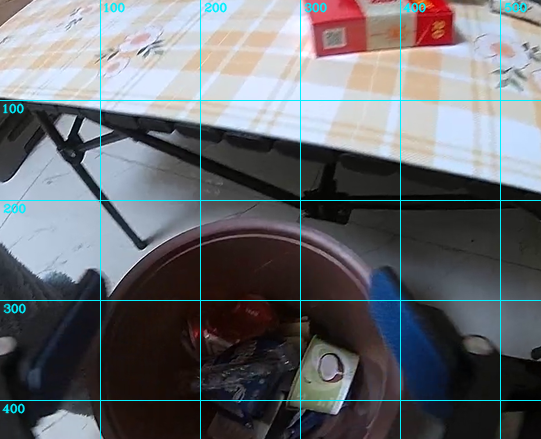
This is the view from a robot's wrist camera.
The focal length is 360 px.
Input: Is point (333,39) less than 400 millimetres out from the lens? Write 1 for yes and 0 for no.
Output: 1
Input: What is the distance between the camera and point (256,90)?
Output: approx. 184 millimetres
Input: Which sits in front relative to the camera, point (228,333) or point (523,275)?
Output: point (228,333)
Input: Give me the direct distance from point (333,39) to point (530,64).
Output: approx. 129 millimetres
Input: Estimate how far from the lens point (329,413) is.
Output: approx. 323 millimetres
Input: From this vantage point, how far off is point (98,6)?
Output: approx. 333 millimetres
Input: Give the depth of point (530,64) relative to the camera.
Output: approx. 163 millimetres
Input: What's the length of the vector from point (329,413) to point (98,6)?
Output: approx. 520 millimetres
